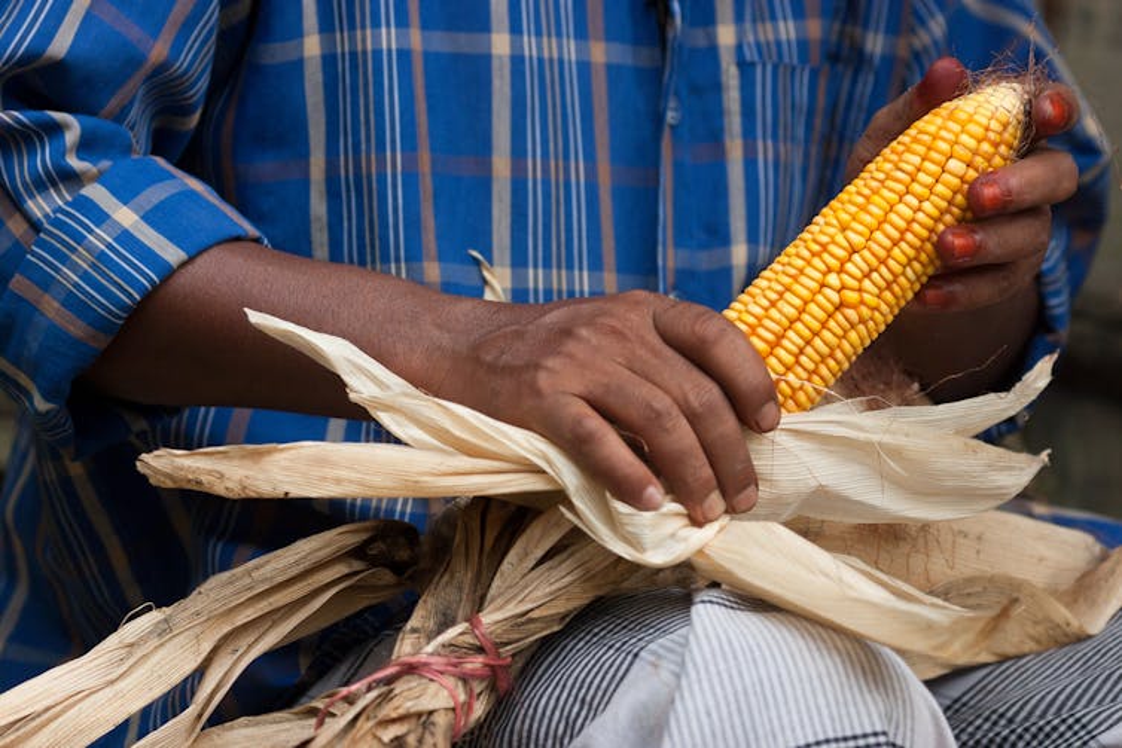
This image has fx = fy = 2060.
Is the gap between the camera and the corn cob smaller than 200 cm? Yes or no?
yes
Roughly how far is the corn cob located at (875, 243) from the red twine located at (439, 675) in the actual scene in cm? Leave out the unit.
27.2
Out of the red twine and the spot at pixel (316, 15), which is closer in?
red twine
